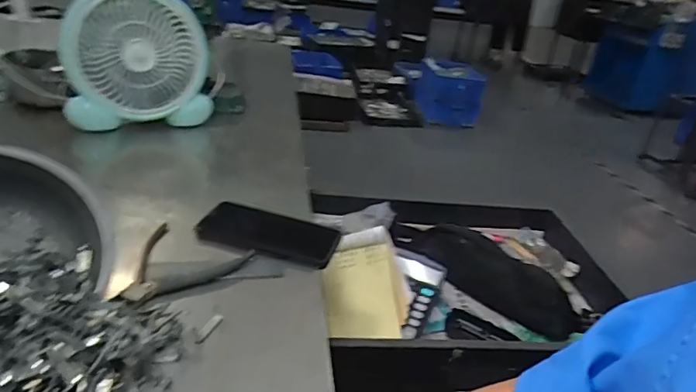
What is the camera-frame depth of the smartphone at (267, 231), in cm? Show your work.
Opposite edges: (201, 219), (335, 250)
Real span across the view ≈ 16.4 cm
Span in pixels = √((335 - 201)² + (250 - 219)²) = 138 px
Focal length ≈ 480 px
Depth = focal length · real span / span in pixels = 480 · 16.4 / 138 = 57.0 cm
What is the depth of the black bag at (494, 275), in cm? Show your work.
Opposite edges: (418, 233), (580, 325)
Real span across the view ≈ 30.4 cm
Span in pixels = √((580 - 418)² + (325 - 233)²) = 186 px
Depth = focal length · real span / span in pixels = 480 · 30.4 / 186 = 78.5 cm
